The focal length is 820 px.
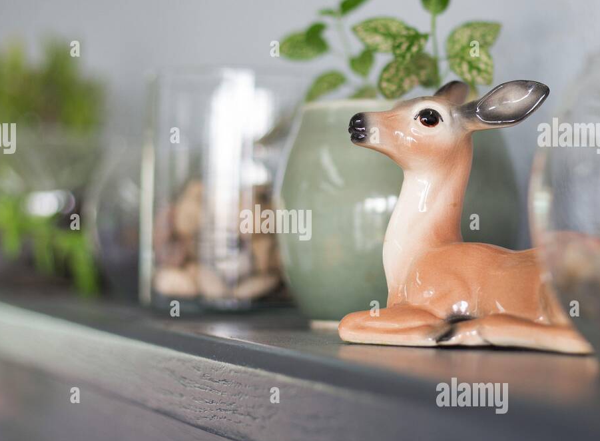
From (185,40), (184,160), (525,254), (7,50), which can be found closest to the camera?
(525,254)

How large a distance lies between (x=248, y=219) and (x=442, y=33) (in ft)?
0.80

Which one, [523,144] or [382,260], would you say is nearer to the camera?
[382,260]

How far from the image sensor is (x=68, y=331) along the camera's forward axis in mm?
755

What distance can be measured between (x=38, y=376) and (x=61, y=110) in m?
0.71

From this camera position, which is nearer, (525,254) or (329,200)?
(525,254)

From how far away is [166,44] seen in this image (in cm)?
124

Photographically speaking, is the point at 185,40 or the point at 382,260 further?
the point at 185,40

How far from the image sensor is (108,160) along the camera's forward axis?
47.6 inches

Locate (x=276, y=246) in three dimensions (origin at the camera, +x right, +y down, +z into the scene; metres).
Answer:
(-0.02, 0.02, 0.76)

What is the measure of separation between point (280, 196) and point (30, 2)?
1.27 meters

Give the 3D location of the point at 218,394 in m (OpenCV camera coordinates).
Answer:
(-0.05, 0.11, 0.52)

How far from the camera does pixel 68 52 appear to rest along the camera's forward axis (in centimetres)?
150

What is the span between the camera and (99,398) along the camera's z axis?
0.74 m

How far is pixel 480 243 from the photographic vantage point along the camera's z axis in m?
0.54

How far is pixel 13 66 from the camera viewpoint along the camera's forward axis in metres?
1.50

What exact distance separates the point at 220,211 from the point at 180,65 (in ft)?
1.62

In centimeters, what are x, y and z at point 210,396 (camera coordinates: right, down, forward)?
(-6, 12, 53)

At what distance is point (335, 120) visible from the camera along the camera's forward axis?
640mm

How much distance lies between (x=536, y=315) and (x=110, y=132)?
115 centimetres

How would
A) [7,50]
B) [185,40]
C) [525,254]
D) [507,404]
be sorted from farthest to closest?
[7,50], [185,40], [525,254], [507,404]

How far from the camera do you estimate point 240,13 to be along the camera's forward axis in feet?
3.45

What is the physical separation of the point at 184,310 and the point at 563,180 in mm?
447
